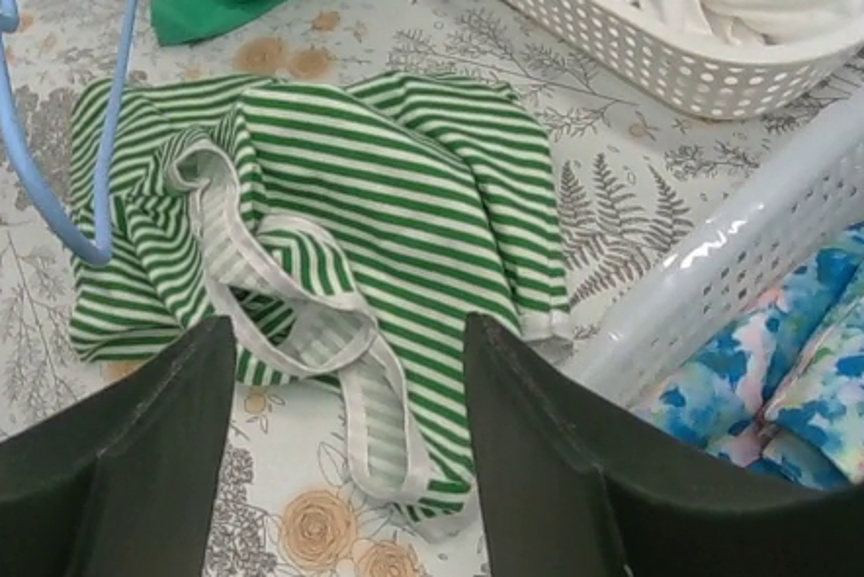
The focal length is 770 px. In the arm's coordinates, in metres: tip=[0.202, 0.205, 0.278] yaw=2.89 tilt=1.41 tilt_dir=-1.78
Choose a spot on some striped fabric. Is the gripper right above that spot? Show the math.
Striped fabric: at (378, 210)
Spot straight below the gripper: (487, 542)
Gap right in the image ≈ -0.037 m
Gap up in the image ≈ 0.156 m
Image right, in the arm's axes = (cos(yaw), sin(yaw)) = (cos(2.89), sin(2.89)) = (-0.969, 0.249)
Image up, in the arm's axes = (-sin(yaw), cos(yaw)) = (-0.249, -0.969)
Move = gap right · image right + gap up · image up = -0.037 · (-0.969, 0.249) + 0.156 · (-0.249, -0.969) = (-0.003, -0.160) m
New position = tip + move = (0.202, 0.205) + (-0.003, -0.160) = (0.199, 0.045) m
Distance to move = √((-0.003)² + (-0.160)²) = 0.160 m
Lined up (within 0.02 m)? 0.160 ≥ 0.02, so no
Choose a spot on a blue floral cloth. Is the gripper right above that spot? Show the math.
Blue floral cloth: at (843, 380)
Spot straight below the gripper: (487, 542)
Gap right in the image ≈ 0.148 m
Gap up in the image ≈ 0.041 m
Image right, in the arm's axes = (cos(yaw), sin(yaw)) = (cos(2.89), sin(2.89)) = (-0.969, 0.249)
Image up, in the arm's axes = (-sin(yaw), cos(yaw)) = (-0.249, -0.969)
Move = gap right · image right + gap up · image up = 0.148 · (-0.969, 0.249) + 0.041 · (-0.249, -0.969) = (-0.154, -0.003) m
New position = tip + move = (0.202, 0.205) + (-0.154, -0.003) = (0.048, 0.202) m
Distance to move = √((-0.154)² + (-0.003)²) = 0.154 m
Lined up (within 0.02 m)? 0.154 ≥ 0.02, so no
